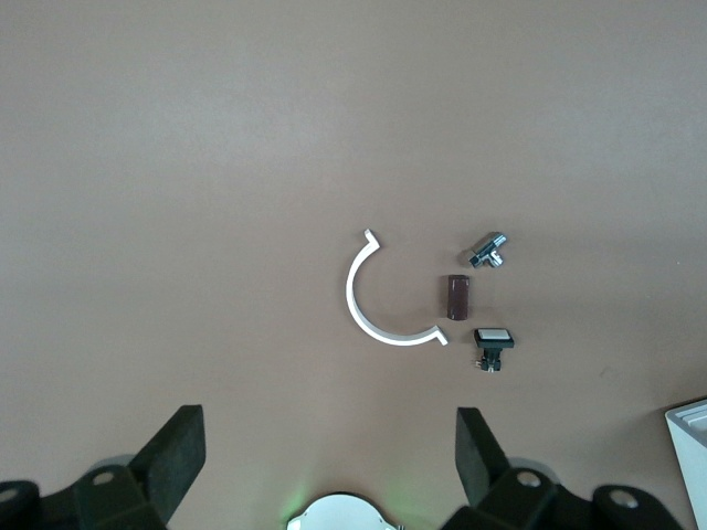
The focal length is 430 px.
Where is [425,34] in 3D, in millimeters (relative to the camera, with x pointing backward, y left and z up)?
(-549, -89, 303)

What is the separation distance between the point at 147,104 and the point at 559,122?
0.560 m

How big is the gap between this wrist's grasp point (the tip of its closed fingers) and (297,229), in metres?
0.474

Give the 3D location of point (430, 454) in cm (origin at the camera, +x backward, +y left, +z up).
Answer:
(-68.7, -11.8, -29.7)

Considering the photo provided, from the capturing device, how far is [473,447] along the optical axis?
127mm

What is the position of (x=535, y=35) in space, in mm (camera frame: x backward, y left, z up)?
(-541, -227, 298)

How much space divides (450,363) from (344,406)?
18.0 centimetres

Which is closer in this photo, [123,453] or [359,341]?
[359,341]

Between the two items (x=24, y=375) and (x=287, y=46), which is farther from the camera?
(x=24, y=375)

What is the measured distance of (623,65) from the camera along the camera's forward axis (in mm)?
542

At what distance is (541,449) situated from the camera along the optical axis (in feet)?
2.206

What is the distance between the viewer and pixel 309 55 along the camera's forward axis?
563 millimetres

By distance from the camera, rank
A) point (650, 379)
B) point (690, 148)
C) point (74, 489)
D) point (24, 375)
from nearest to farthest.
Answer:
1. point (74, 489)
2. point (690, 148)
3. point (650, 379)
4. point (24, 375)

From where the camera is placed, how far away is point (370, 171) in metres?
0.592

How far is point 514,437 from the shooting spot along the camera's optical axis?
67.0cm

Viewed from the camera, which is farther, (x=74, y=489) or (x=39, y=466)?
(x=39, y=466)

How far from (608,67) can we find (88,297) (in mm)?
807

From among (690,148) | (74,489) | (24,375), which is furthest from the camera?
(24,375)

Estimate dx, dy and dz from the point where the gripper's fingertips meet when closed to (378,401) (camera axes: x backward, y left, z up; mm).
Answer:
(-507, -44, -144)

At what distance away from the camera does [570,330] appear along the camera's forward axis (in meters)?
0.626

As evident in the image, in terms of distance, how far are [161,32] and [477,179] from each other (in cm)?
46.9

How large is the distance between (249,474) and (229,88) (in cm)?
60.6

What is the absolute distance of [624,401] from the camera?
646 millimetres

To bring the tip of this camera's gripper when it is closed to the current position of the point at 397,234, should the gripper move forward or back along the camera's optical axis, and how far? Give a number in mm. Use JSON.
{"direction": "forward", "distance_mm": 445}

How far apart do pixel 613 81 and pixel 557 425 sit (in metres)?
0.500

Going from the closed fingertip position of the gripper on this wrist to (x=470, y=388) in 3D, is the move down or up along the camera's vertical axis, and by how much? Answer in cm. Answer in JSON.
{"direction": "down", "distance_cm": 12.0}

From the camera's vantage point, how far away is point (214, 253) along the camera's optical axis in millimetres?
633
